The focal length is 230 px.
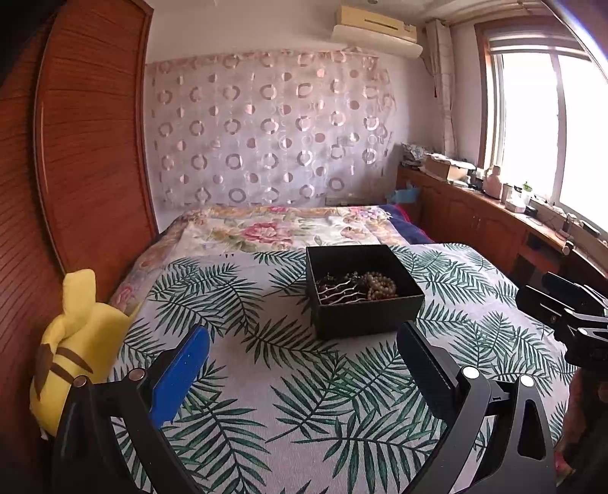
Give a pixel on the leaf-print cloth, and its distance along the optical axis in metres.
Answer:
(265, 380), 0.217 metres

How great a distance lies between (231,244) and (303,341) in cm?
88.4

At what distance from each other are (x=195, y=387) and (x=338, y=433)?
0.491 ft

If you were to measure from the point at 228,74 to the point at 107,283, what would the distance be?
1883 millimetres

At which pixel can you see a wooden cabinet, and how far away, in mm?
[494,212], 1089 mm

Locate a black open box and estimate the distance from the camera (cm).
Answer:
(366, 317), 25.0 cm

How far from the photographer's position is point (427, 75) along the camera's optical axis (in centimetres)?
162.4

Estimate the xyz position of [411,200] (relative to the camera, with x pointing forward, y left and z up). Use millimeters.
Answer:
(1835, -935, 504)

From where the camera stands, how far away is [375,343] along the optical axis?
25.9 centimetres

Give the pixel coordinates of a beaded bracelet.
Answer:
[382, 285]

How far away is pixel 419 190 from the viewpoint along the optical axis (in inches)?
72.10

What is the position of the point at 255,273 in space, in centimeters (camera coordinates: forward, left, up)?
(38.5, 8.0, -2.4)

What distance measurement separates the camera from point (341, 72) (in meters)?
1.604

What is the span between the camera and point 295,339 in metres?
0.267

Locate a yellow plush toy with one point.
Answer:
(76, 353)

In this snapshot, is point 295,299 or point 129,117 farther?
point 129,117

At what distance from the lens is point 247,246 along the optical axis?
105.3cm

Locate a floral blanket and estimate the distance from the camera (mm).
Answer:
(285,227), 1274 mm

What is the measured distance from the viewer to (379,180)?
85.48 inches

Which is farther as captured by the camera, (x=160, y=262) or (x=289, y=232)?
(x=289, y=232)

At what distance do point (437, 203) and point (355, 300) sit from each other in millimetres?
1766

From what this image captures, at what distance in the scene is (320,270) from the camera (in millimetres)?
353

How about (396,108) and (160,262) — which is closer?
(160,262)
